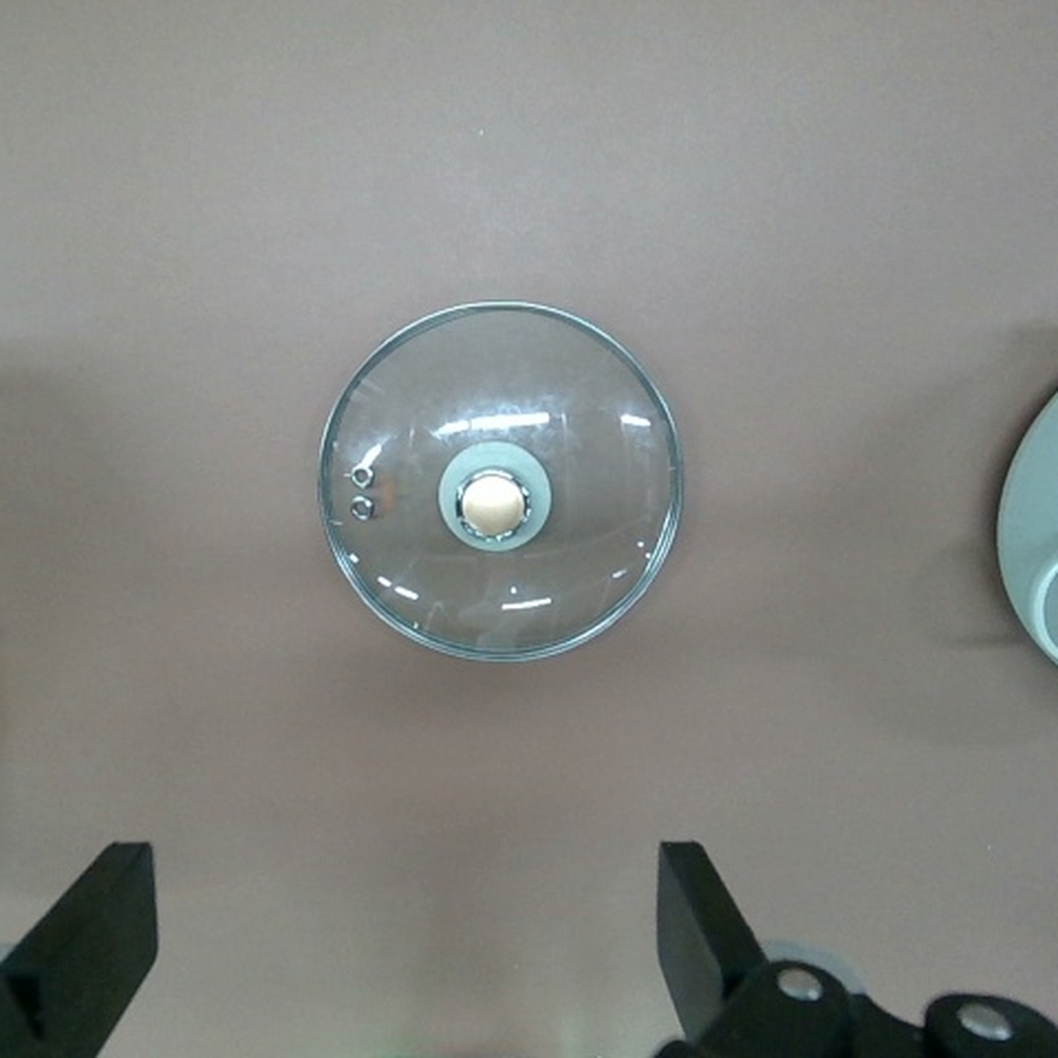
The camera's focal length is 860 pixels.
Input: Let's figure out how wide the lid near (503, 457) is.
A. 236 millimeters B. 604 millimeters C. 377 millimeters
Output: A
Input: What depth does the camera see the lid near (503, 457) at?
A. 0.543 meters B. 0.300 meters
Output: A
